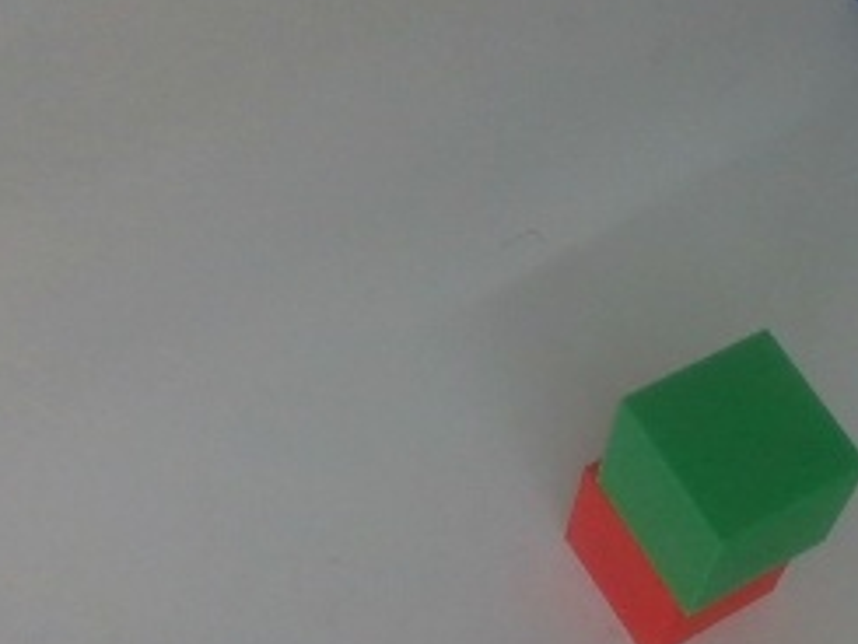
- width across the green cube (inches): 3
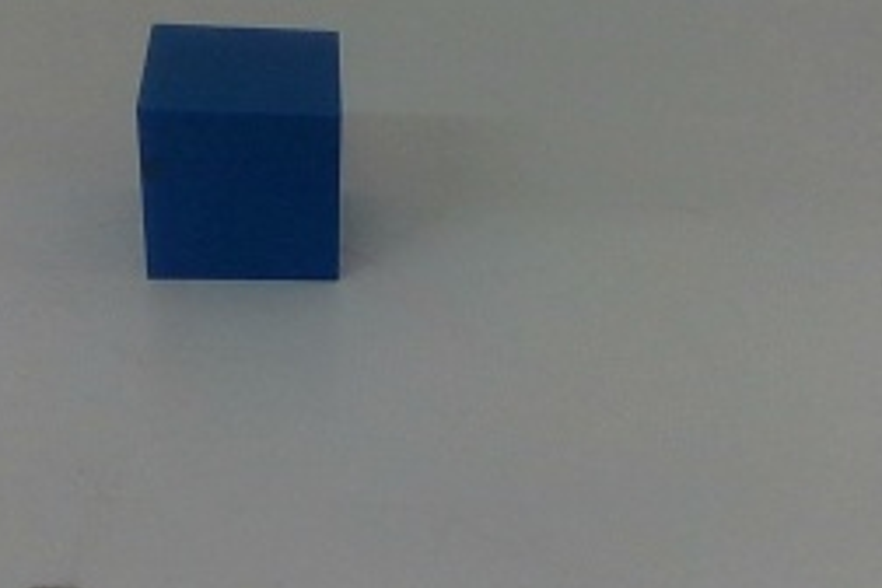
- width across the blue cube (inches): 2
